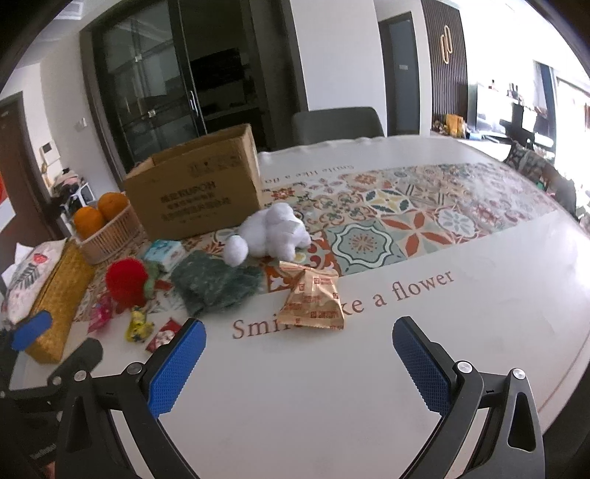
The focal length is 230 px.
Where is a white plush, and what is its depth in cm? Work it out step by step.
Pixel: (273, 231)
Endpoints: (226, 263), (301, 221)
Span in pixels = sqrt((301 - 226)**2 + (263 - 221)**2) = 86 px
Physical span ~ 10.2 cm
Depth = focal length * physical span / span in pixels = 230 * 10.2 / 86 = 27.3 cm
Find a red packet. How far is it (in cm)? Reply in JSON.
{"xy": [170, 328], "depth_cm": 22.4}
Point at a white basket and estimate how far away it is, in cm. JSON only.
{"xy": [111, 238], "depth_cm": 37.7}
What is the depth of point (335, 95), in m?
1.250
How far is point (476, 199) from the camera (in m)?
0.356
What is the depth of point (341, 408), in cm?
16.0
